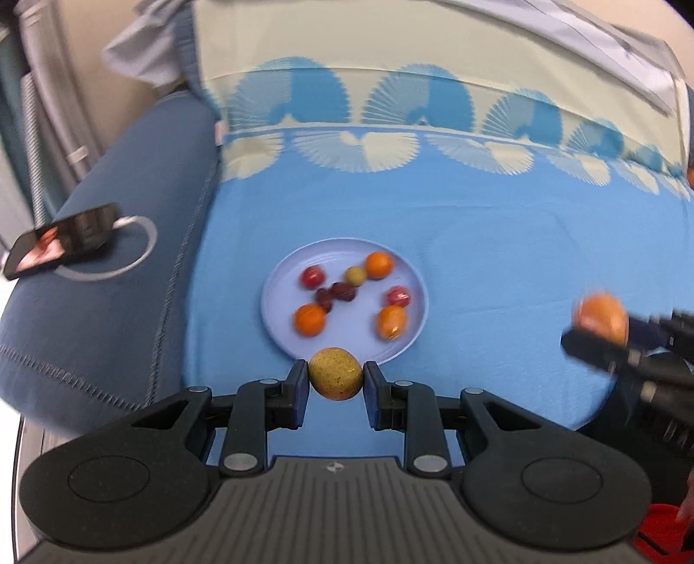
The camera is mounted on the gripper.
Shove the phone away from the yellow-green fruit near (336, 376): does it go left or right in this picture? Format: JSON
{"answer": "left"}
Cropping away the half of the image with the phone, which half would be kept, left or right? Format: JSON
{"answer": "right"}
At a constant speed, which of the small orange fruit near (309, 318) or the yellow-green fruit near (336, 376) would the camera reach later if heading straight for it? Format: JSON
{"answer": "the small orange fruit"}
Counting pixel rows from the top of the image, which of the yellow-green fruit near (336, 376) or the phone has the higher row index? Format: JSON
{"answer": "the yellow-green fruit"}
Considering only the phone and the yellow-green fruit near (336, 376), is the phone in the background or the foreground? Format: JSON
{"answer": "the background"}
